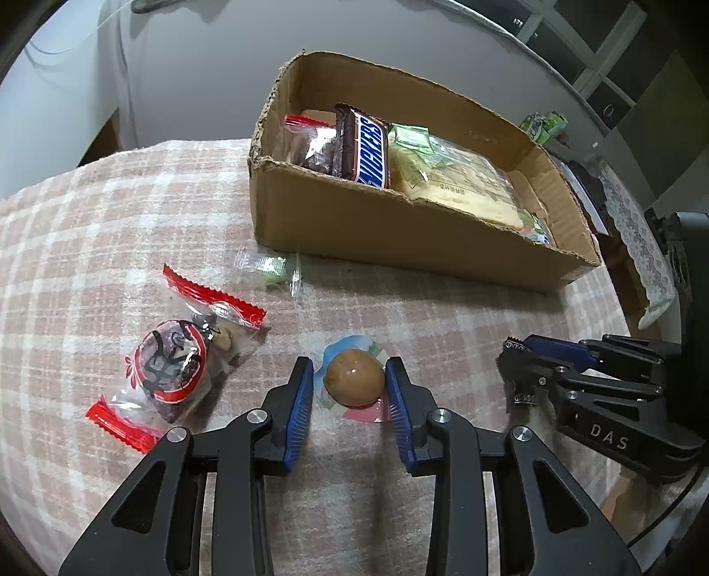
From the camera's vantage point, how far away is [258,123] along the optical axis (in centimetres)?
9.9

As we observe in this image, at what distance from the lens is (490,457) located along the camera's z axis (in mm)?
61

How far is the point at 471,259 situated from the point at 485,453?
4.43 inches

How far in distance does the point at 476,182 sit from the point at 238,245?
0.153m

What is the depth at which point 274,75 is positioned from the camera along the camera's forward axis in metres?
0.427

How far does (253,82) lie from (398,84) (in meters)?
0.442

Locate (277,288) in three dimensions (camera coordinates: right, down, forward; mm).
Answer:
(-38, -3, 140)

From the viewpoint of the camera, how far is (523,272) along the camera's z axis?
0.522 ft

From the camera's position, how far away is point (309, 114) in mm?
202

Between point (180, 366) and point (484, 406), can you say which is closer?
point (180, 366)

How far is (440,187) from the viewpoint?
144 millimetres

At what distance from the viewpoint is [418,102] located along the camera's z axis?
0.202 metres

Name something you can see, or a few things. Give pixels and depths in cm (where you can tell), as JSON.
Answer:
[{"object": "round brown sweet", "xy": [355, 378], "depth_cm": 11.7}, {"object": "checked cloth", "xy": [111, 213]}]

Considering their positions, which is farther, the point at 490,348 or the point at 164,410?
the point at 490,348

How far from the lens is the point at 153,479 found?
0.151ft

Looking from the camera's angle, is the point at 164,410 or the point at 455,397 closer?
the point at 164,410

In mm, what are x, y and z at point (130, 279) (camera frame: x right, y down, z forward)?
(-122, -8, 116)

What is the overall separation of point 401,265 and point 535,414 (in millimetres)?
149
